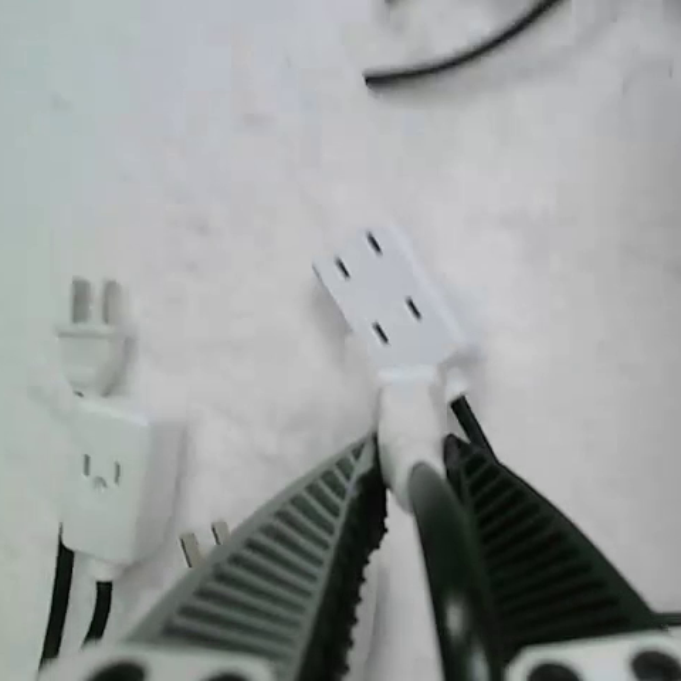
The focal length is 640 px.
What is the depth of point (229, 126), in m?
0.22
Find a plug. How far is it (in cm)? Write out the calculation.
Location: (118, 504)
Endpoints: (112, 579), (129, 405)
Span in the image = sqrt((129 - 112)^2 + (579 - 405)^2) = 175 px
Physical span: about 6.0 cm
Distance from the camera = focal length * physical span / span in the image = 640 * 6.0 / 175 = 21.9 cm
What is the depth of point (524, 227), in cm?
19.0
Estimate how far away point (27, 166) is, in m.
0.24
